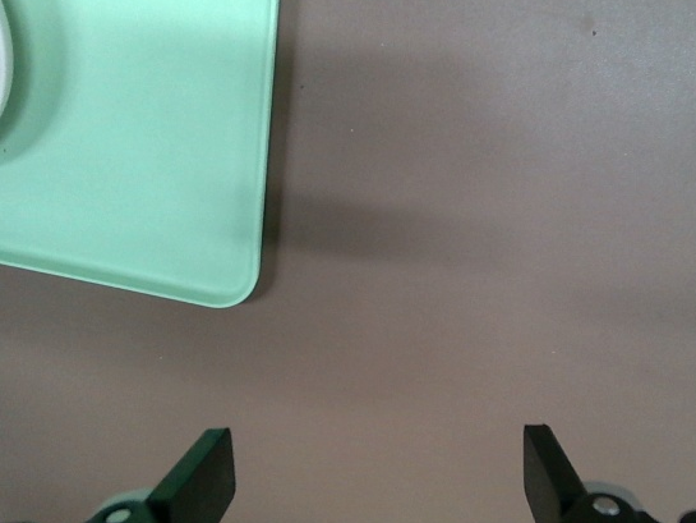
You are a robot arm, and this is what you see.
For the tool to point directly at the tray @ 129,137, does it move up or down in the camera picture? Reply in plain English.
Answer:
Up, as the camera sees it.
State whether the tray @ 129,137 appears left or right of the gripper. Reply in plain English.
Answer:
Should be left.
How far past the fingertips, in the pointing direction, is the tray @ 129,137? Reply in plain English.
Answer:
Looks like 18.1 centimetres.
